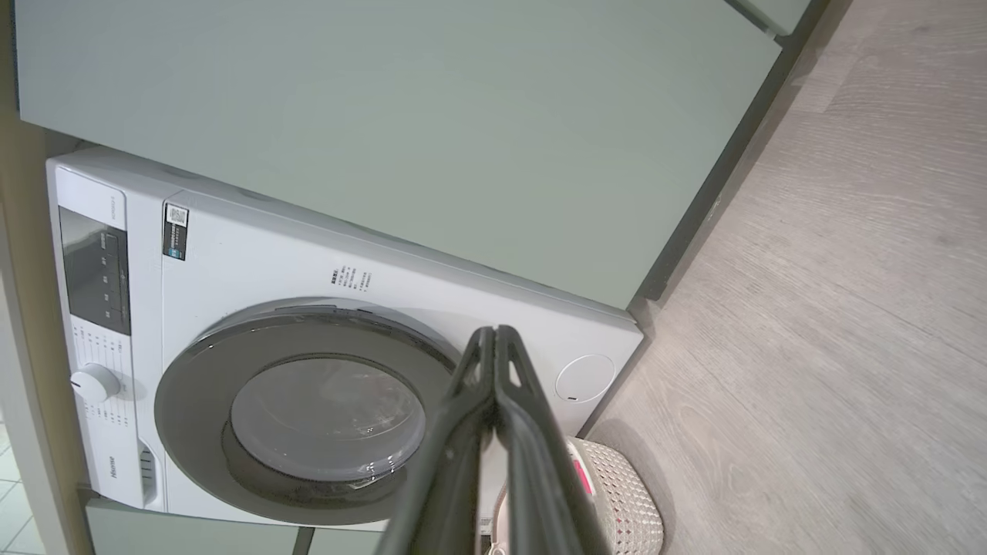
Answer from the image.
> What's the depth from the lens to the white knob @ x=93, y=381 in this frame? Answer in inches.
Somewhere near 20.4 inches.
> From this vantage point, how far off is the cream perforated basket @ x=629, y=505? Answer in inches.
It's 21.9 inches away.
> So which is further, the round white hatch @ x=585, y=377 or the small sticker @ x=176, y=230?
The farther one is the round white hatch.
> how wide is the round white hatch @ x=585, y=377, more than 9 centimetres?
yes
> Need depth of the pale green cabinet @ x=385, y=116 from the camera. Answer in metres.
Approximately 0.444 metres.
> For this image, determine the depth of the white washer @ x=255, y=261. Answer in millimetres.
Somewhere near 484 millimetres.
